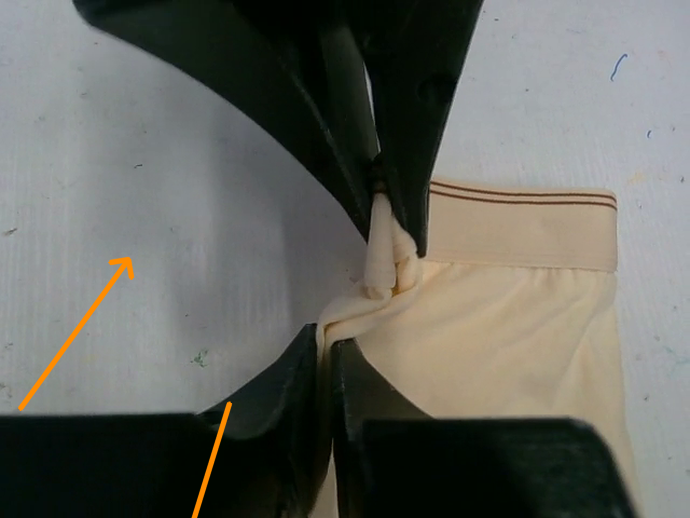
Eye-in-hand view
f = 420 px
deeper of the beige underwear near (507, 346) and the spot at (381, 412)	the beige underwear near (507, 346)
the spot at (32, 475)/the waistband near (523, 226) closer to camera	the spot at (32, 475)
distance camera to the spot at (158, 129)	18.4 centimetres
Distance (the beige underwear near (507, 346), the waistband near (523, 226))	5.1 centimetres
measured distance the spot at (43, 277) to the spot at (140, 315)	3.9 centimetres
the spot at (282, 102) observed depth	8.8 centimetres
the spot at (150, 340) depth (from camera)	16.2 centimetres
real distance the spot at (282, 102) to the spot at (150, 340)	11.7 centimetres
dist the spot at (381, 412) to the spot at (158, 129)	16.5 centimetres
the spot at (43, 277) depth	16.0 centimetres
